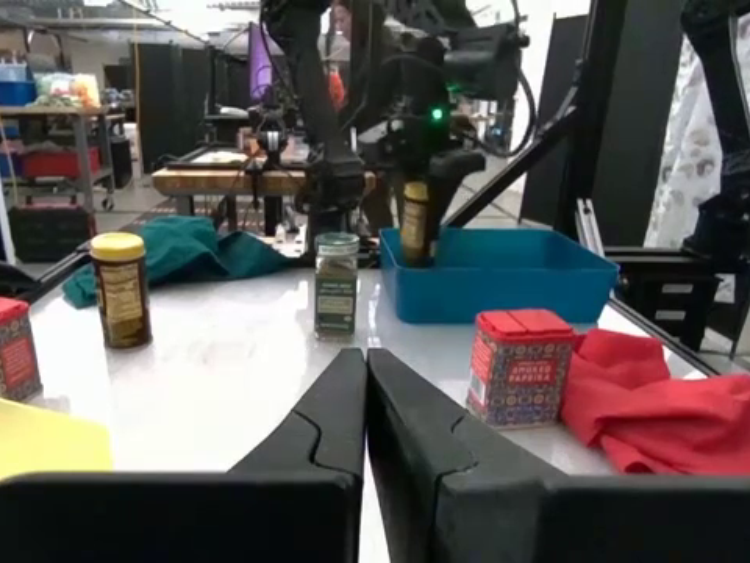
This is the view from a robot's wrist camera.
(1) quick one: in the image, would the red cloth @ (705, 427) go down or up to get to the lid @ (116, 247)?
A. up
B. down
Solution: A
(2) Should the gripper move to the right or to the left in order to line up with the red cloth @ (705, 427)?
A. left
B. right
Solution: B
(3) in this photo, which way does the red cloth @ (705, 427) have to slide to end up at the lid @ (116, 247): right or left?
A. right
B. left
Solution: B
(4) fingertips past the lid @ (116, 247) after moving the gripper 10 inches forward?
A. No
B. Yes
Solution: A
